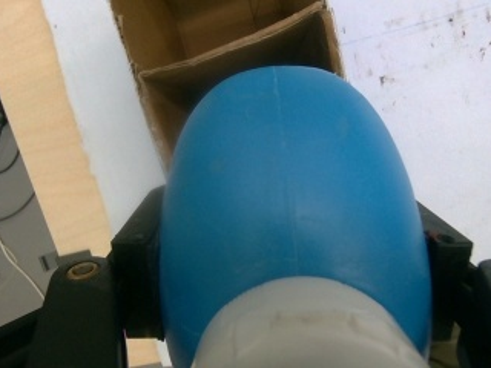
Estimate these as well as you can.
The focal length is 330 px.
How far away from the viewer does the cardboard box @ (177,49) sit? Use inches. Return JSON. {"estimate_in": 11.1}
